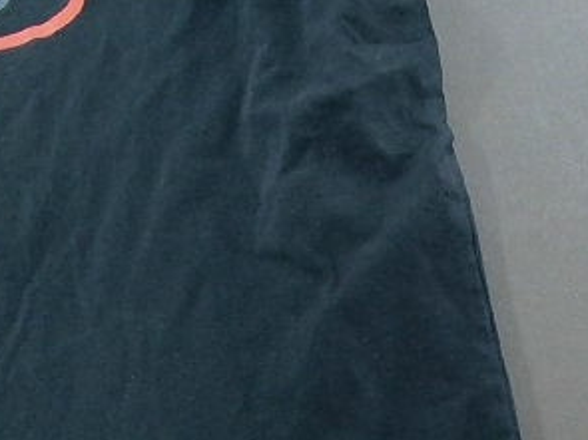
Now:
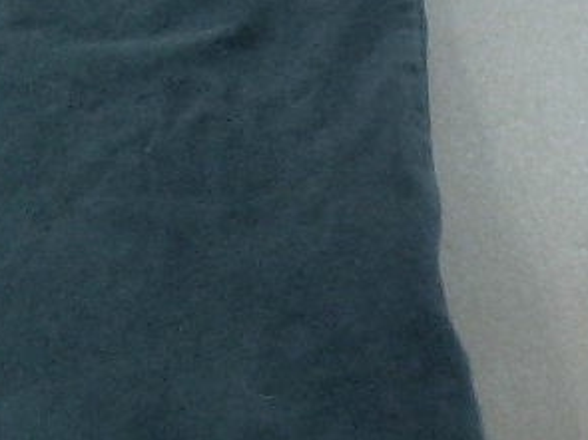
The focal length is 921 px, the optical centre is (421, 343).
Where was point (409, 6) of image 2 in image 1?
[507, 433]
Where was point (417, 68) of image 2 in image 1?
out of view
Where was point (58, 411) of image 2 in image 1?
out of view
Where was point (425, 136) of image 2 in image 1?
out of view
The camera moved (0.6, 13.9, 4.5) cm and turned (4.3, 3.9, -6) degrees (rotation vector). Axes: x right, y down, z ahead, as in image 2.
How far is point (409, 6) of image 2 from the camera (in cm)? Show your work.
Same point in image 1: (507, 433)
Lens distortion: small
With the camera's turn undone = (507, 433) rotated by (-4.3, -3.9, 6) degrees = (431, 508)
Parallax in y = 508 − 6 = 502 px
Pixels from centre = 508 − 343 = 165 px
Depth = (focal length × move down − pixels from centre × move ahead) / parallax = (921 × 13.9 − 165 × 4.5) / 502 = (12801.9 − 742.5) / 502 = 12059.4 / 502 = 24.0 cm
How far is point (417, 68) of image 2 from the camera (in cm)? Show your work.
Same point in image 1: out of view, so can't triangulate
Depth by eye ≈ 23.0 cm
